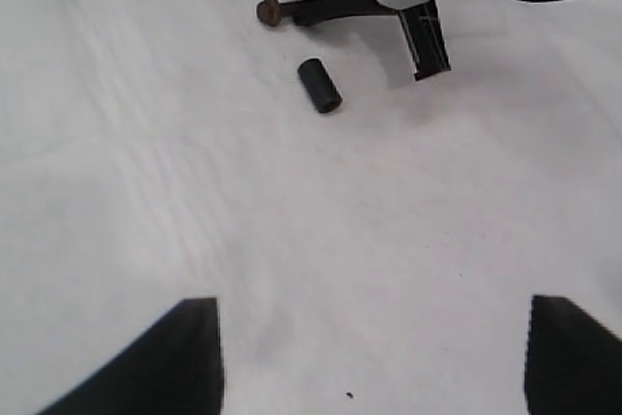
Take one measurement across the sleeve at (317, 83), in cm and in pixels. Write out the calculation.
Real size ≈ 3.7 cm
Opposite edges: (305, 62), (332, 110)
Size in pixels = √((332 - 305)² + (110 - 62)²) = 55 px
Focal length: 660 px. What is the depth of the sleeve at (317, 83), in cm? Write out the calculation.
Depth = focal length · real size / size in pixels = 660 · 3.7 / 55 = 44.4 cm
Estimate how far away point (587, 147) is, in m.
0.522
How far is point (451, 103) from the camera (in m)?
0.492
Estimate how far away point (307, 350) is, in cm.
36.1
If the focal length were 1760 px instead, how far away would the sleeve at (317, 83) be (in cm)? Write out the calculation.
Depth = focal length · real size / size in pixels = 1760 · 3.7 / 55 = 118.4 cm
